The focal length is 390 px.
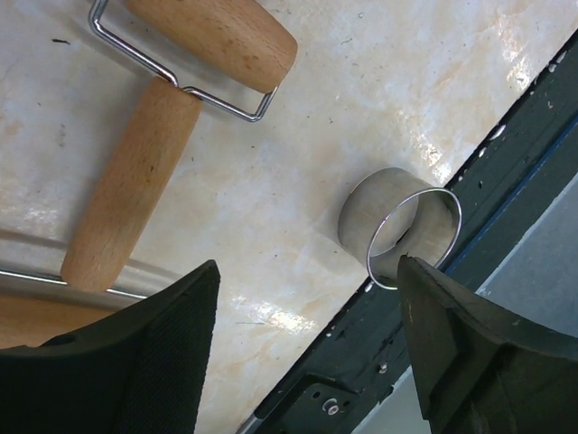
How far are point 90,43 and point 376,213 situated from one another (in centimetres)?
15.1

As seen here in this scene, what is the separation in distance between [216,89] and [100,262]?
87 mm

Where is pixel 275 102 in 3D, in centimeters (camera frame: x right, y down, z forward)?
(-0.6, -5.5, 18.9)

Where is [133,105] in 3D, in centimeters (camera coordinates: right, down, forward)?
(-6.3, -4.6, 16.3)

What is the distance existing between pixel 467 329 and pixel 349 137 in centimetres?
14.9

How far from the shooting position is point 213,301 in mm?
137

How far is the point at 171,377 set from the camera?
0.095m

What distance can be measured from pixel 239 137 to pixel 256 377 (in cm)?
17.1

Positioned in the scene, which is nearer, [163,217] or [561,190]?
[163,217]

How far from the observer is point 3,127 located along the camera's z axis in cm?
14.9

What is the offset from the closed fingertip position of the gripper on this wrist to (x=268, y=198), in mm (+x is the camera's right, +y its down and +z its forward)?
(-20, -29, 63)

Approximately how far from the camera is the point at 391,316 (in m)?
0.302

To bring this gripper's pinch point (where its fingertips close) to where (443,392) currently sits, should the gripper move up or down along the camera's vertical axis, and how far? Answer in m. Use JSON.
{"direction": "down", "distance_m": 0.026}

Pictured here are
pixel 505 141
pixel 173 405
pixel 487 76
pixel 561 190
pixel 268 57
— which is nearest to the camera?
pixel 173 405

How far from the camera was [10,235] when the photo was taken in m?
0.167

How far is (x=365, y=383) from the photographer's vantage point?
1.070 feet

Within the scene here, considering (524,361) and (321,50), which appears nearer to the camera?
(524,361)

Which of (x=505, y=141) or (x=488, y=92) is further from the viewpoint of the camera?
(x=505, y=141)

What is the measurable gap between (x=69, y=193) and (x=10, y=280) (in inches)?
1.81

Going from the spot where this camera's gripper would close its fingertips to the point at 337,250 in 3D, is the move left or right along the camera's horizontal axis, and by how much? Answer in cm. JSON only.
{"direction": "right", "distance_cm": 2.2}

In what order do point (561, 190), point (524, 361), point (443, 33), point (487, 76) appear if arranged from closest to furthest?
1. point (524, 361)
2. point (443, 33)
3. point (487, 76)
4. point (561, 190)

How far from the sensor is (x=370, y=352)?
1.023 feet

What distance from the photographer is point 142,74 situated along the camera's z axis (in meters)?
0.159

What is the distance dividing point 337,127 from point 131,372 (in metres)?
0.166

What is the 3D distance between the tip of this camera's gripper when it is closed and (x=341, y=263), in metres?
0.114

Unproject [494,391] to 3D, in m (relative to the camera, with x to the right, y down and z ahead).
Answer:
(0.039, 0.033, 0.070)

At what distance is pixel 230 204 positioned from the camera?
20.4cm
